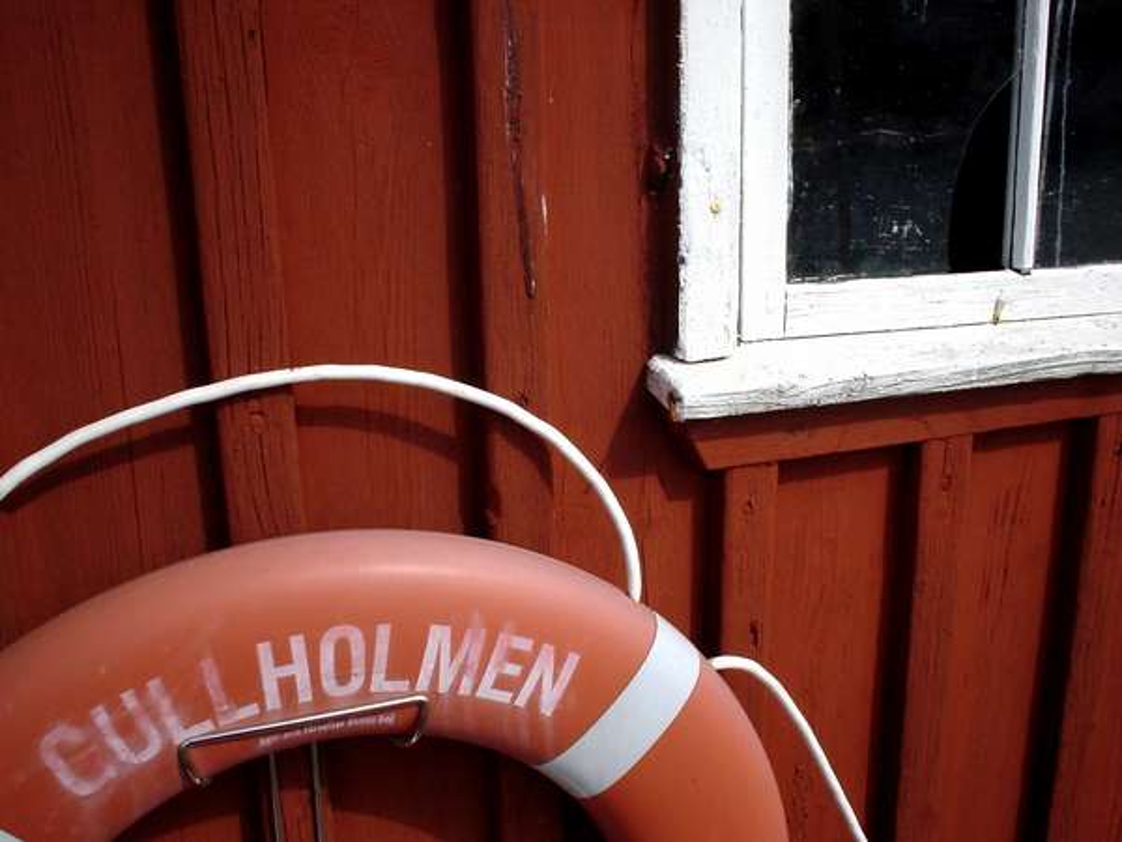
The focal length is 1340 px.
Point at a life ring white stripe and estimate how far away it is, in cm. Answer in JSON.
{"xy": [631, 717], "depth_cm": 103.8}
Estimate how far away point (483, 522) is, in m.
1.113
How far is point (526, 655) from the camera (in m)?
1.011
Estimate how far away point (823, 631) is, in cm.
125.0
